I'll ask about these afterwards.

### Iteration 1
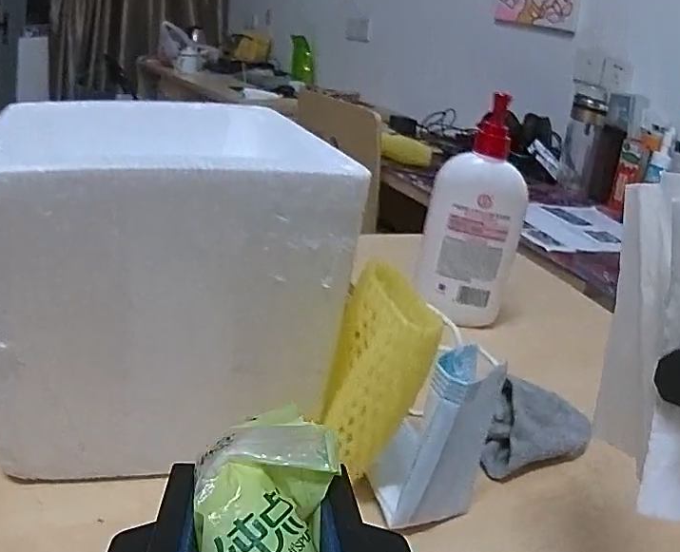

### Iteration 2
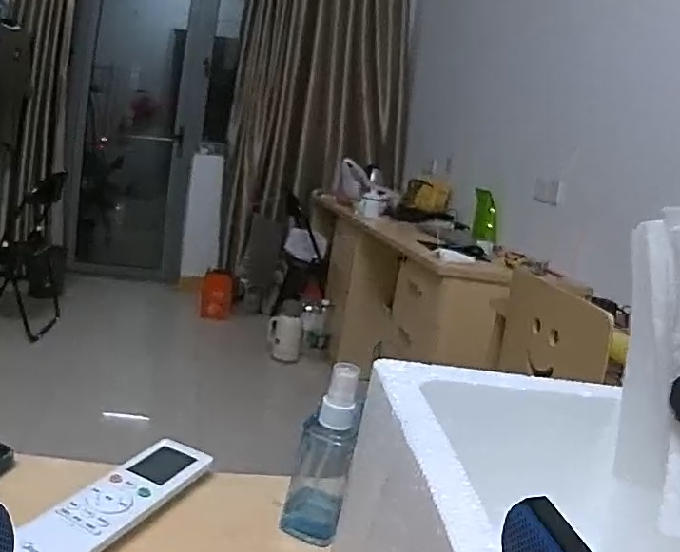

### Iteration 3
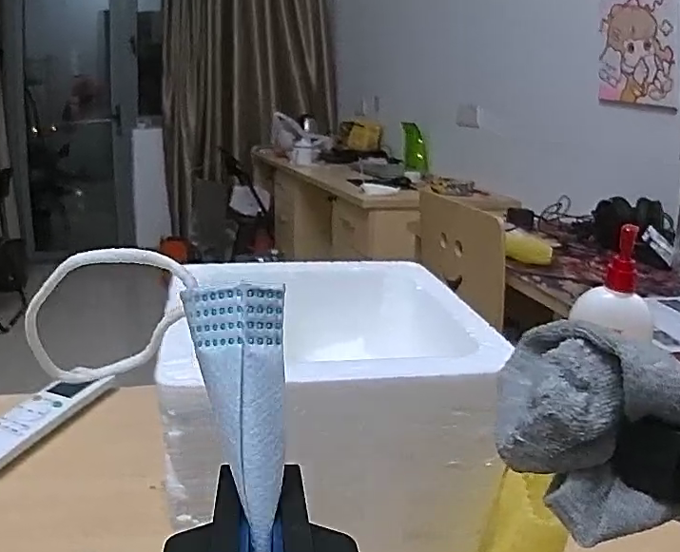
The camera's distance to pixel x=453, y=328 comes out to 32.1 cm.
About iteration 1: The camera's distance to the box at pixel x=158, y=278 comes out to 22.8 cm.
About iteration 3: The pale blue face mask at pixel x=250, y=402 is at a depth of 10.0 cm.
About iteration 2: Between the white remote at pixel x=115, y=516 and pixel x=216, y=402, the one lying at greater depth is pixel x=216, y=402.
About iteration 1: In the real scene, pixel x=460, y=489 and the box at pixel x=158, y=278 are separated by 17.4 cm, point to point.
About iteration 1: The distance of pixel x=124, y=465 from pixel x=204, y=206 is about 13.7 cm.
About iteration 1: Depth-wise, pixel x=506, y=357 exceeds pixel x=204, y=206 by 23.6 cm.
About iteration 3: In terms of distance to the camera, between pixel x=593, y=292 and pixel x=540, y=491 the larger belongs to pixel x=593, y=292.
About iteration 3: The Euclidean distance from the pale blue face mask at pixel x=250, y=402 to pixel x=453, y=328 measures 23.4 cm.
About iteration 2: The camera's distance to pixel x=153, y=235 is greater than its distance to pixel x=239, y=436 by 163.7 cm.
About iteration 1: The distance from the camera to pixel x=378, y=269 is 28.2 cm.
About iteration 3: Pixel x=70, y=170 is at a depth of 346.2 cm.
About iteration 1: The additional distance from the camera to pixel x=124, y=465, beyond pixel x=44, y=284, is 5.2 cm.
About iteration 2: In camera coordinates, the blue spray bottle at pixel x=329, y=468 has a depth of 37.2 cm.
